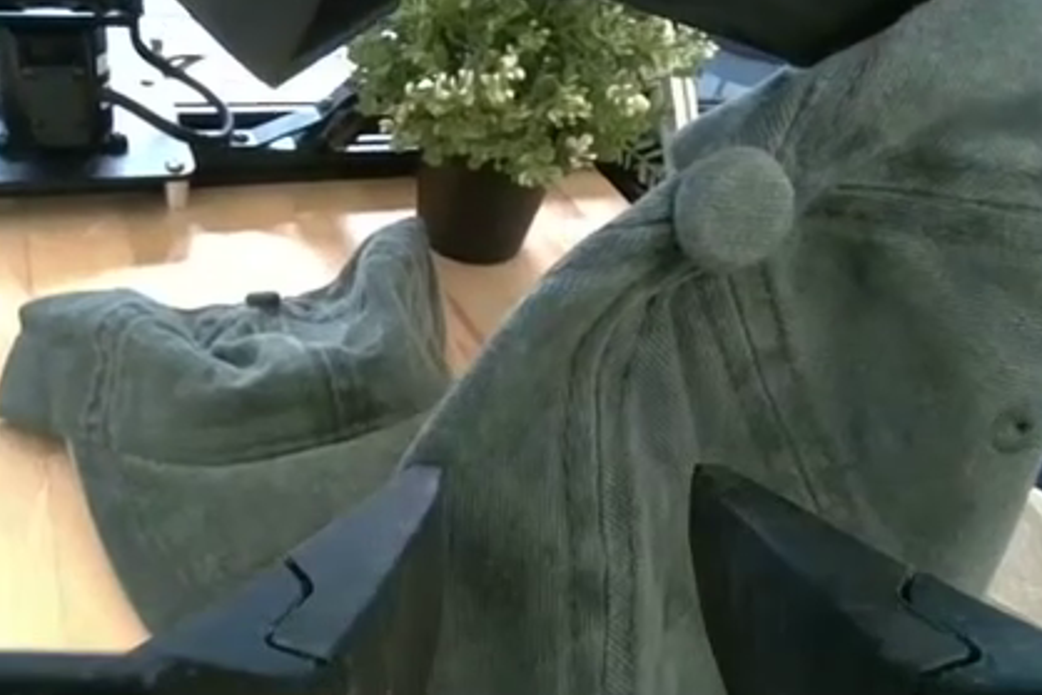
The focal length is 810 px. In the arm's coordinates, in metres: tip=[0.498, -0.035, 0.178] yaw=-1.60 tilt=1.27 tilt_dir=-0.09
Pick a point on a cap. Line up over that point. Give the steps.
Cap: at (235, 414)
Where the gripper would land: (552, 509)
Gap right in the image ≈ -0.076 m
Gap up in the image ≈ 0.136 m
Image right, in the arm's axes = (cos(yaw), sin(yaw)) = (cos(-1.60), sin(-1.60)) = (-0.029, -1.000)
Image up, in the arm's axes = (-sin(yaw), cos(yaw)) = (1.000, -0.029)
Move = gap right × image right + gap up × image up = -0.076 × (-0.029, -1.000) + 0.136 × (1.000, -0.029) = (0.138, 0.072) m
New position = tip + move = (0.498, -0.035) + (0.138, 0.072) = (0.636, 0.037) m
Distance to move = √(0.138² + 0.072²) = 0.156 m
Lined up before the move (within 0.02 m)? 0.156 ≥ 0.02, so no
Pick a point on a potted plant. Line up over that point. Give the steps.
Potted plant: at (507, 73)
Where the gripper would land: (552, 509)
Gap right in the image ≈ 0.004 m
Gap up in the image ≈ 0.266 m
Image right, in the arm's axes = (cos(yaw), sin(yaw)) = (cos(-1.60), sin(-1.60)) = (-0.029, -1.000)
Image up, in the arm's axes = (-sin(yaw), cos(yaw)) = (1.000, -0.029)
Move = gap right × image right + gap up × image up = 0.004 × (-0.029, -1.000) + 0.266 × (1.000, -0.029) = (0.266, -0.012) m
New position = tip + move = (0.498, -0.035) + (0.266, -0.012) = (0.764, -0.047) m
Distance to move = √(0.266² + (-0.012)²) = 0.266 m
Lined up before the move (within 0.02 m)? 0.266 ≥ 0.02, so no
